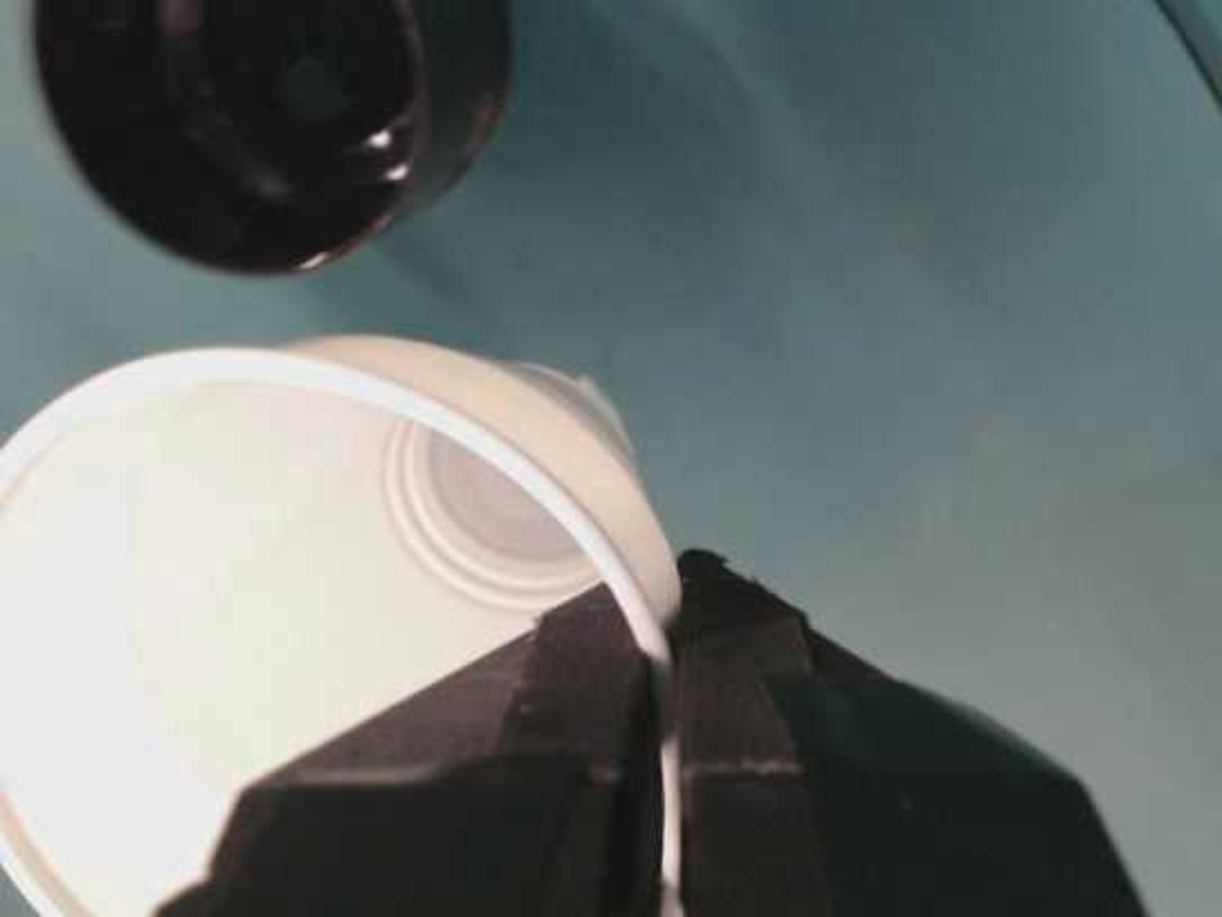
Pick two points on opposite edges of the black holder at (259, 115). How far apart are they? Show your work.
Physical size ≈ 8.0 cm
Edge pixels: (59, 137), (486, 137)
Size in pixels = 486 - 59 = 427 px
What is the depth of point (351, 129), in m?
0.303
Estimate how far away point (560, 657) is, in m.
0.093
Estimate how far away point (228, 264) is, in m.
0.258
